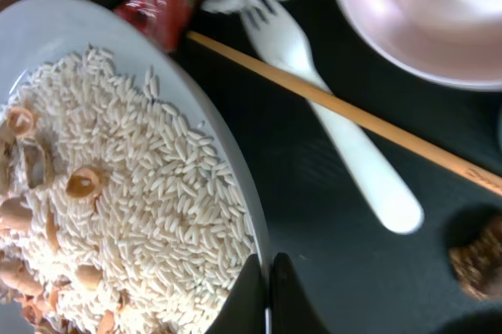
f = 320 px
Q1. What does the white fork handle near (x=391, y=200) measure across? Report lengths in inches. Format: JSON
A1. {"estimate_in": 0.8}

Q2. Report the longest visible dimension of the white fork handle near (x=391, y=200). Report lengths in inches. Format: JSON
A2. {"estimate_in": 3.3}

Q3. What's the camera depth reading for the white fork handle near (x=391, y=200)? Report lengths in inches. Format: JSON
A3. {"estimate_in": 6.8}

